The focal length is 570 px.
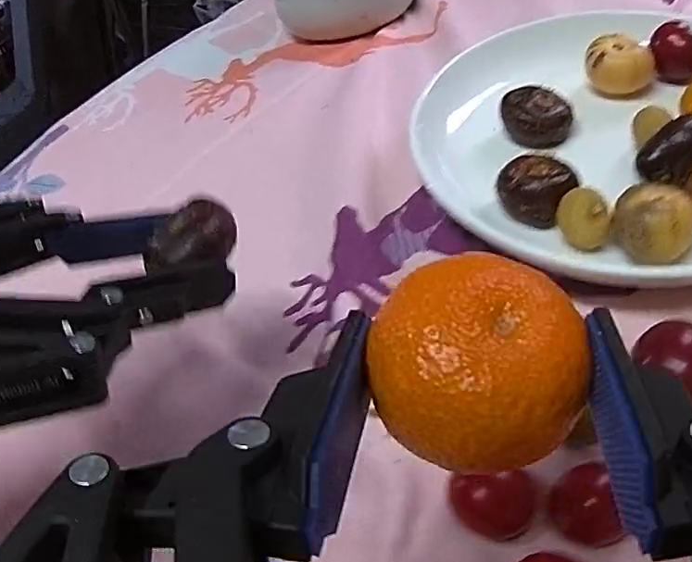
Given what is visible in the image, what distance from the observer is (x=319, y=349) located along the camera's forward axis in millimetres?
266

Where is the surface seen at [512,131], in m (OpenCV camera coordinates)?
(0.095, -0.086, 0.310)

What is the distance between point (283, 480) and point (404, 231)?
0.763ft

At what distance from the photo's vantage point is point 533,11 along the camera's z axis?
0.415m

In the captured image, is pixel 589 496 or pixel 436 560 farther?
pixel 436 560

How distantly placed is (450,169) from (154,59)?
39.6 centimetres

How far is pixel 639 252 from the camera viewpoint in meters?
0.221

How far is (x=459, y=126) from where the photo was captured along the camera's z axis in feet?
1.089

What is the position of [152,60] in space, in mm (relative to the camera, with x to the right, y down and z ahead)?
(-215, -219, 548)

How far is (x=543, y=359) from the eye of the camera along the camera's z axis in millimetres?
98

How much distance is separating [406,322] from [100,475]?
63 millimetres

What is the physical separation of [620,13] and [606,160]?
144mm

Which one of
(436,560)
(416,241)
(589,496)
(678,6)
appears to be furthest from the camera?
(678,6)

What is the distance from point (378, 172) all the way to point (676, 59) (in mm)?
207

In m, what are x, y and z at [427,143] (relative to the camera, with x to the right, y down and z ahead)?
(0.044, -0.076, 0.306)

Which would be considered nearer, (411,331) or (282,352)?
(411,331)

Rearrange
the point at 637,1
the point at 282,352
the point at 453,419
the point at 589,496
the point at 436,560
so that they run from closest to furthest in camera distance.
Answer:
the point at 453,419 < the point at 589,496 < the point at 436,560 < the point at 282,352 < the point at 637,1

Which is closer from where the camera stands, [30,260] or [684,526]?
[684,526]

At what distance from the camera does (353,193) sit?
0.324 meters

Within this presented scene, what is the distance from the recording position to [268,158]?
1.255 ft

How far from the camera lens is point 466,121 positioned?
0.336 meters

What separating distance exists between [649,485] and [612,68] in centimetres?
30.9

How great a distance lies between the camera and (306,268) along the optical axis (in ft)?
0.998
